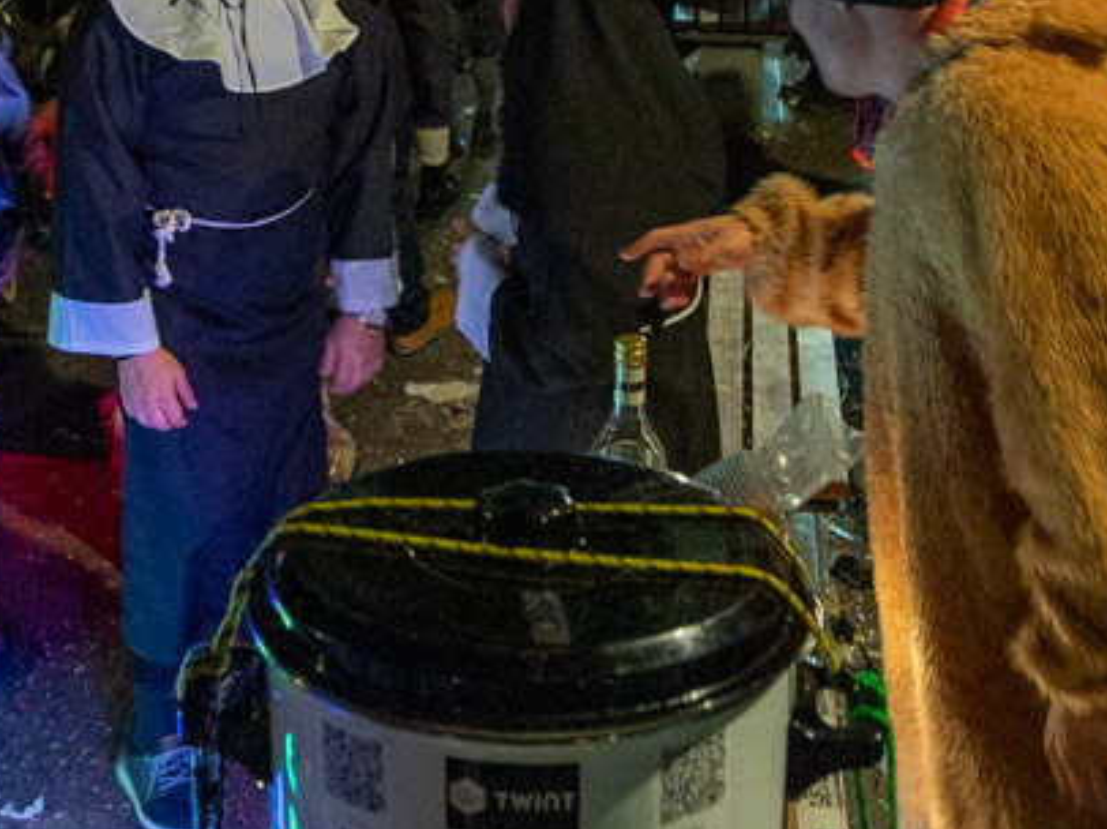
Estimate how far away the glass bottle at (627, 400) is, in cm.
313.3
